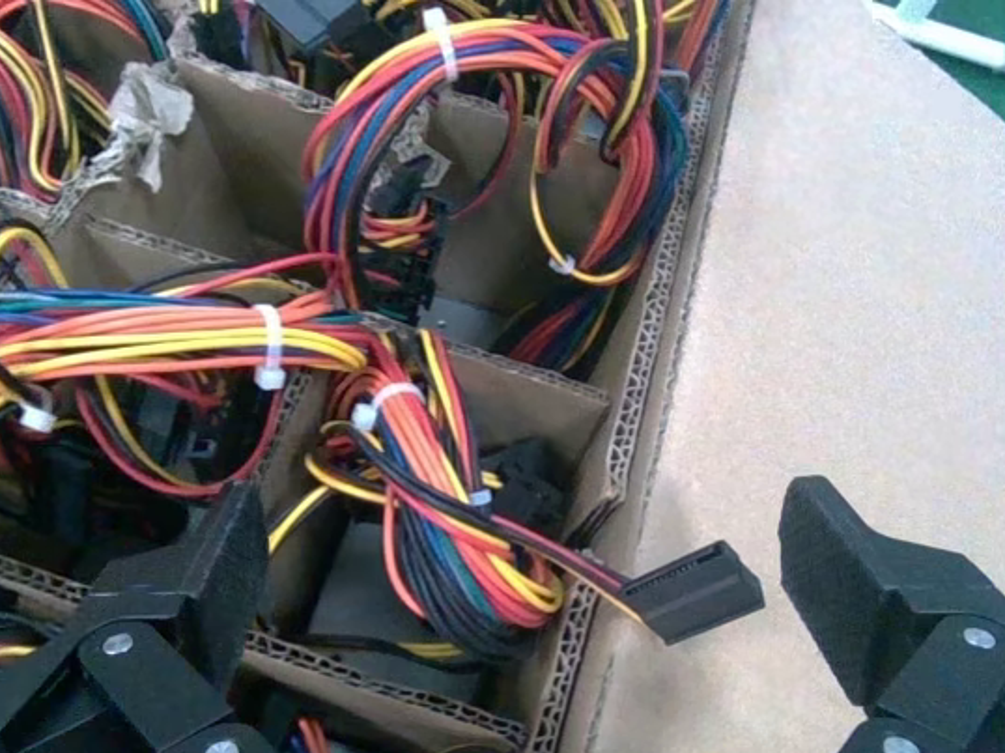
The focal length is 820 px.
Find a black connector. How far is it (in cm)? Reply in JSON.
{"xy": [692, 596], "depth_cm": 15.6}
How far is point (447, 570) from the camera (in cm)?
16.2
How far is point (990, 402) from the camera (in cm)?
24.9
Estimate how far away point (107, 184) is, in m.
0.230
